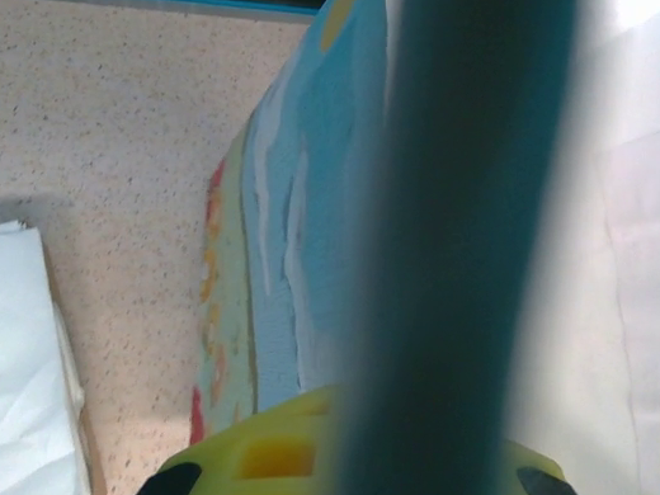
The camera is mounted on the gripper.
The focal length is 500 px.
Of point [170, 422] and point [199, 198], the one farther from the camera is point [199, 198].
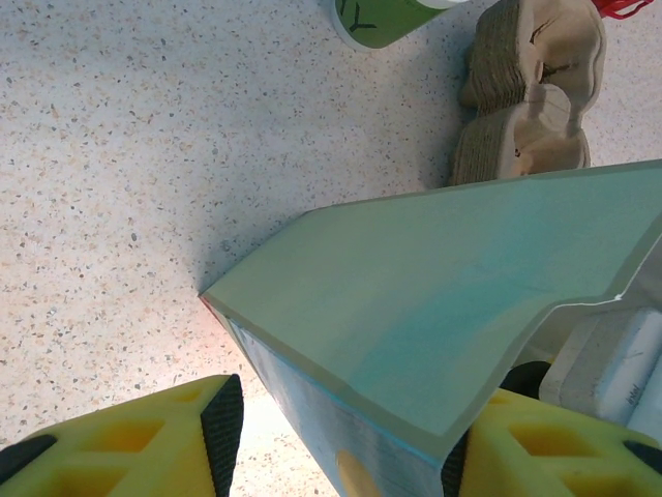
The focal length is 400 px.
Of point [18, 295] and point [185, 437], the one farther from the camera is point [18, 295].
